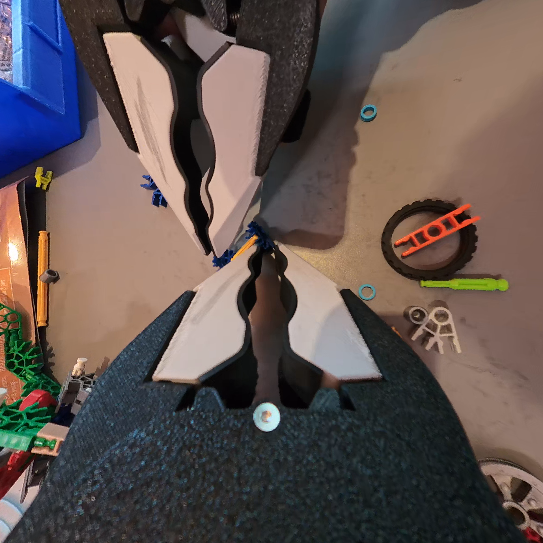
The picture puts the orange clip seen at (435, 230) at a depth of 13cm.
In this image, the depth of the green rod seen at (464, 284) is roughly 12cm.
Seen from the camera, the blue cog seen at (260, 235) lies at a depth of 15cm.
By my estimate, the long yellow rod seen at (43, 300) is 20cm from the camera.
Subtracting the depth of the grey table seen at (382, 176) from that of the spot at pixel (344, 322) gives -6cm.
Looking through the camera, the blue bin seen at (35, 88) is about 17cm away.
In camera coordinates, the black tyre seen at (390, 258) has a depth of 13cm.
